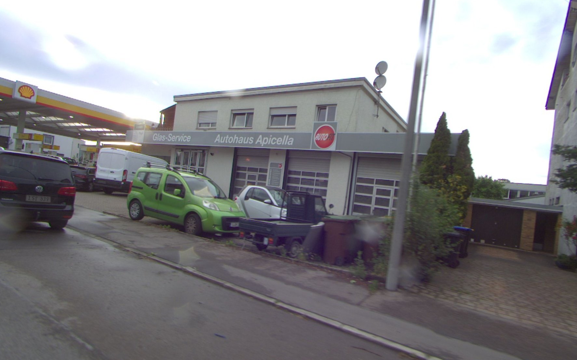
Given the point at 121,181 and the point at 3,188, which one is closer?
the point at 3,188

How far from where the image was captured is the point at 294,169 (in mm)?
19055

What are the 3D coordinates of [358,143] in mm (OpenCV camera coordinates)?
(3451, -1720, 15849)

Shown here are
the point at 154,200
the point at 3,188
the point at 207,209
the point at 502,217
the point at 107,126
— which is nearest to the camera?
the point at 3,188

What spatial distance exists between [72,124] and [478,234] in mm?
37052

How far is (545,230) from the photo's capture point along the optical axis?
59.2ft

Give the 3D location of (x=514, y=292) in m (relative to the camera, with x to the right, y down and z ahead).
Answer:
(4.77, 2.28, 6.53)

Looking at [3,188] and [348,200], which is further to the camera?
[348,200]

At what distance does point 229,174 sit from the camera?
2154 centimetres

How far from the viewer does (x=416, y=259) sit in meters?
5.97

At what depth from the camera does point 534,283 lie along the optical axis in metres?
7.75

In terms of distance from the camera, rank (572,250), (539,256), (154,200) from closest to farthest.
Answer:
(154,200), (572,250), (539,256)

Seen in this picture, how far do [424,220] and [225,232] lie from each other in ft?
16.7

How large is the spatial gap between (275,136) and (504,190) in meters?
53.8

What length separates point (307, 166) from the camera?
18585mm

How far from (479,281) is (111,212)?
1185cm

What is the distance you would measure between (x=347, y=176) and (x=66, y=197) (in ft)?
40.8

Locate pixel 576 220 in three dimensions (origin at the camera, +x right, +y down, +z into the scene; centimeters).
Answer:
(1128, 153, 1217)

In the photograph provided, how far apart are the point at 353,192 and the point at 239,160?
8516mm

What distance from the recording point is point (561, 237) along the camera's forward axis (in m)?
15.7

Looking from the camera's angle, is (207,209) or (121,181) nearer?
(207,209)

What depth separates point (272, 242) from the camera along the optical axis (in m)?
7.03

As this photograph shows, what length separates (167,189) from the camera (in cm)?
984
